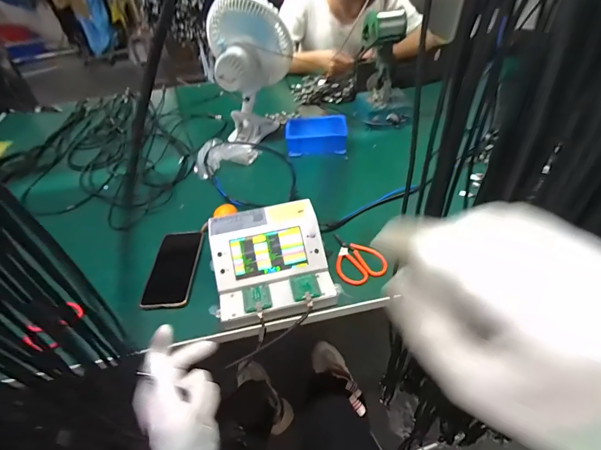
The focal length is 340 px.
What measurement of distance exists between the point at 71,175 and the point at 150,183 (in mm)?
237

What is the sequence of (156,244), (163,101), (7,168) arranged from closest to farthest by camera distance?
(156,244) < (7,168) < (163,101)

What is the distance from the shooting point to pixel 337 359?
43.32 inches

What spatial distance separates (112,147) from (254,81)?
16.86 inches

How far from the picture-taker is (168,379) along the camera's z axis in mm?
353

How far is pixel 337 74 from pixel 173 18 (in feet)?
3.20

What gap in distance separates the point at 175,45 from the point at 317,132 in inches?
51.16

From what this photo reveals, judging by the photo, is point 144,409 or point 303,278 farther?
point 303,278

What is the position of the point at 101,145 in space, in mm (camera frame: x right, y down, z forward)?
(-530, -212, 901)

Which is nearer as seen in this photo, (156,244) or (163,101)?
(156,244)

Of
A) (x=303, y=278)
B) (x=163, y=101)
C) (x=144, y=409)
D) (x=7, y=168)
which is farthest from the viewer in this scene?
(x=163, y=101)

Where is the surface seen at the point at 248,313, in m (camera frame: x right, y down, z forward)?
(-0.075, 0.126, 0.483)

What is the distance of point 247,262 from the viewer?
1.705ft

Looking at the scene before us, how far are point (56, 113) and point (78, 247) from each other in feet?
2.31

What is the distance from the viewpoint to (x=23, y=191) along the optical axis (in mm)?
792

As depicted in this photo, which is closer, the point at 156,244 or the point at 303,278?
the point at 303,278

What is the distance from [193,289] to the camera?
21.30 inches

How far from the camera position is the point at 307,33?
3.902 feet

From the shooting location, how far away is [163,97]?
111.5 centimetres

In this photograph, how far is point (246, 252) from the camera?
1.712ft

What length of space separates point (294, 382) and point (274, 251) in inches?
33.13

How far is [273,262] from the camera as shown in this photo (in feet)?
1.72

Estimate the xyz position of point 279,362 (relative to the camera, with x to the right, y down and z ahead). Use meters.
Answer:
(-0.075, 0.494, 1.210)
